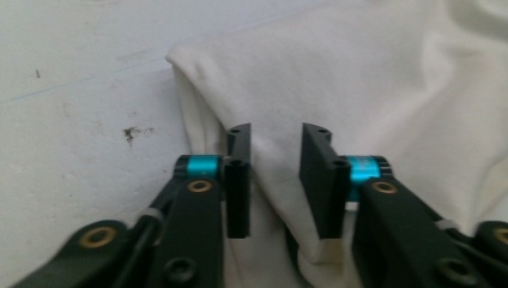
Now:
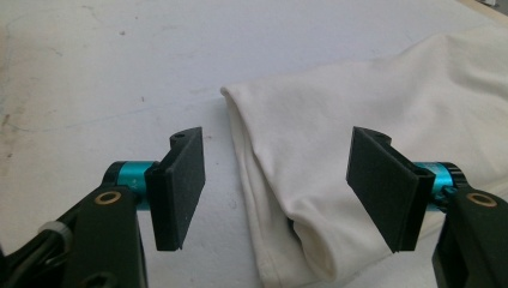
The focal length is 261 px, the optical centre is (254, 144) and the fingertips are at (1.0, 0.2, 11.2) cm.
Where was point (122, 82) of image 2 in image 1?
[0, 46]
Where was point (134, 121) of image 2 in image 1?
[24, 113]
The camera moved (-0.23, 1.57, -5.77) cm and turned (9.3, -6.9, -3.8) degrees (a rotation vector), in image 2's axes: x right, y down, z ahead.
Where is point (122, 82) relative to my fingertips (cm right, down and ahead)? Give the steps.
Match in image 1: (0, 46)
Lens distortion: small
Without the rotation = (0, 46) rotated by (-9.3, 6.9, 3.8) degrees = (69, 86)
Parallax in x = 69 - 122 = -53 px
Pixels from centre = 69 - 254 = -185 px
Depth = (focal length * move right - pixels from centre * move ahead) / parallax = (261 * (-0.23) - (-185) * (-5.77)) / (-53) = (-60.03 - 1067.45) / (-53) = -1127.48 / (-53) = 21.3 cm
Right of the camera = (x - centre x) * depth / focal length = (122 - 254) * 21.3 / 261 = -10.8 cm
Down from the camera = (y - centre y) * depth / focal length = (82 - 144) * 21.3 / 261 = -5.1 cm
From the fingertips = (right, down, depth) - fingertips = (-10.8, -5.1, 21.3) - (1.0, 0.2, 11.2) = (-11.8, -5.3, 10.1) cm
Is that point where the fingertips would close? no
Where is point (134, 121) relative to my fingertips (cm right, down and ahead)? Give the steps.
Match in image 1: (24, 113)
Lens distortion: small
Without the rotation = (24, 113) rotated by (-9.3, 6.9, 3.8) degrees = (77, 144)
Parallax in x = 77 - 134 = -57 px
Pixels from centre = 77 - 254 = -177 px
Depth = (focal length * move right - pixels from centre * move ahead) / parallax = (261 * (-0.23) - (-177) * (-5.77)) / (-57) = (-60.03 - 1021.29) / (-57) = -1081.32 / (-57) = 19.0 cm
Right of the camera = (x - centre x) * depth / focal length = (134 - 254) * 19.0 / 261 = -8.7 cm
Down from the camera = (y - centre y) * depth / focal length = (121 - 144) * 19.0 / 261 = -1.7 cm
From the fingertips = (right, down, depth) - fingertips = (-8.7, -1.7, 19.0) - (1.0, 0.2, 11.2) = (-9.7, -1.9, 7.8) cm
Is that point where the fingertips would close? no
